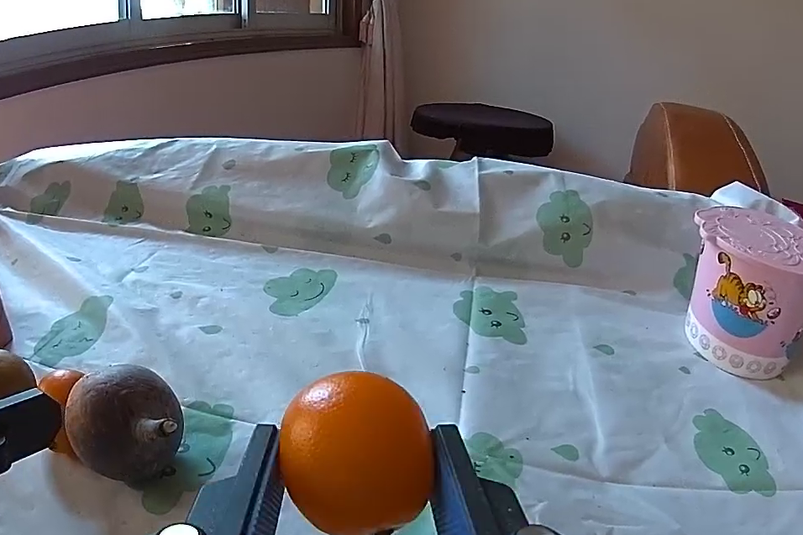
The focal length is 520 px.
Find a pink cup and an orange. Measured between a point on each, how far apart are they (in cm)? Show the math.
Pink cup: at (763, 270), depth ≈ 22.2 cm
Orange: at (356, 453), depth ≈ 10.1 cm
Difference in the image plane ≈ 23.6 cm
Depth difference = 22.2 − 10.1 = 12.1 cm
Total distance = √(difference in the image plane² + depth difference²) = √(23.6² + 12.1²) = 26.5 cm
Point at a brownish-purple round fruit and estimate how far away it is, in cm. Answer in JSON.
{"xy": [123, 418], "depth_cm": 17.4}
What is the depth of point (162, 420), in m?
0.182
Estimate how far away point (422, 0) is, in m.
2.212
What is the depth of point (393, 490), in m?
0.099
